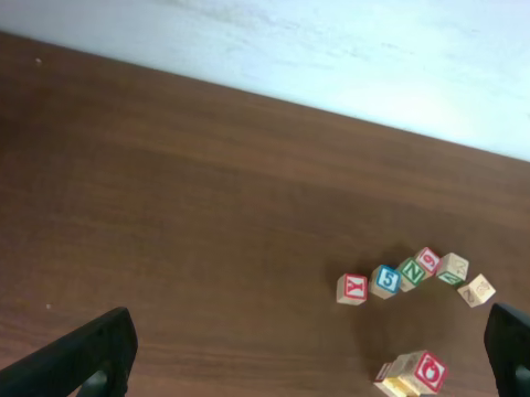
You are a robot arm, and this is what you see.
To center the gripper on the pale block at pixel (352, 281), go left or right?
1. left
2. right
2. right
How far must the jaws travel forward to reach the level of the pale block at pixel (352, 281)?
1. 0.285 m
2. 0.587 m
1. 0.285 m
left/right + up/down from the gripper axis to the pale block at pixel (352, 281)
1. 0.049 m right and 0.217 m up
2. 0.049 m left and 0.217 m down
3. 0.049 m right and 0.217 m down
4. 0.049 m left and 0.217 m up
3. 0.049 m right and 0.217 m down
